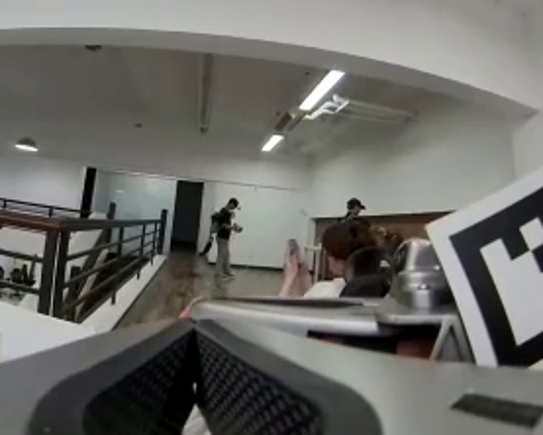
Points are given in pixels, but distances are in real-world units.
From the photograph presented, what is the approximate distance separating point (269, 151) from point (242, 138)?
0.614 m

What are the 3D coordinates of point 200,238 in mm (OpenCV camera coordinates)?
(-1314, 414, 5543)

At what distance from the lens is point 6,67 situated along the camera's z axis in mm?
2995

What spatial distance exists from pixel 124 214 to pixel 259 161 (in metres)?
2.892

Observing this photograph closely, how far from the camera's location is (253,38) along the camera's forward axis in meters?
1.441

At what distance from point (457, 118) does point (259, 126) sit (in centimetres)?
367.7

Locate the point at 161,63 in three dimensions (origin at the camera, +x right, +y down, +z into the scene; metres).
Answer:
(-1.465, -2.172, 3.565)

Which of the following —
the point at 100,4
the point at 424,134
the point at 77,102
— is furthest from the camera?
the point at 77,102

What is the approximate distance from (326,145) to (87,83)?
4760mm

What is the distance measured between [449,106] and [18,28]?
4.275 meters

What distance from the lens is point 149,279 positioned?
13.057 feet

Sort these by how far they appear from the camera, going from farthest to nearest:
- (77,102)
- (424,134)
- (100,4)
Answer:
(77,102)
(424,134)
(100,4)

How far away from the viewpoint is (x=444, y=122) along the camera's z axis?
3433 mm

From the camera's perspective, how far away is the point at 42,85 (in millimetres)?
3707

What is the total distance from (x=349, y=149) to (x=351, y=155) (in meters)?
0.129

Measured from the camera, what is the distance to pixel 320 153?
20.874ft

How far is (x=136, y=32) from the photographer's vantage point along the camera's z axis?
129.6 centimetres

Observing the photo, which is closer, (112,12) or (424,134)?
(112,12)

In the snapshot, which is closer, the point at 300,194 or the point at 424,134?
the point at 424,134

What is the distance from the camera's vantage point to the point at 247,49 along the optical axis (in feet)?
5.094

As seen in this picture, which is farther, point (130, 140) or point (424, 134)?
point (130, 140)

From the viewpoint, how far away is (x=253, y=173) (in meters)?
5.800

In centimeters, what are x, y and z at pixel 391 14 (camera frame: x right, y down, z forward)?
(85.9, -127.0, 168.1)
